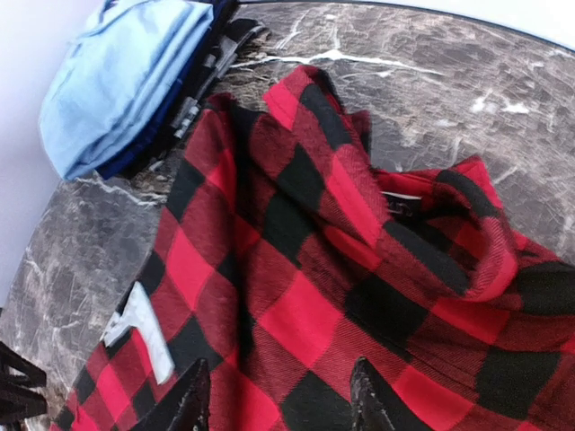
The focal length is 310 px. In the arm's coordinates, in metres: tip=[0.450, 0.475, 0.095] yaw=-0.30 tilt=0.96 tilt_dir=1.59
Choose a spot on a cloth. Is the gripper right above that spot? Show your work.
Cloth: at (288, 269)
Spot straight below the gripper: (331, 364)
Gap right in the picture: about -0.021 m
Gap up in the picture: about 0.053 m
Picture right, in the arm's axes = (cos(yaw), sin(yaw)) = (cos(-0.30), sin(-0.30)) = (0.955, -0.296)
Picture up, in the arm's axes = (-sin(yaw), cos(yaw)) = (0.296, 0.955)
Move = gap right * picture right + gap up * picture up = -0.021 * (0.955, -0.296) + 0.053 * (0.296, 0.955) = (-0.004, 0.057) m
Target = tip + move = (0.450, 0.475) + (-0.004, 0.057) = (0.446, 0.532) m
Distance to move = sqrt((-0.004)^2 + 0.057^2) = 0.057 m
Lined up (within 0.02 m)? 0.057 >= 0.02, so no
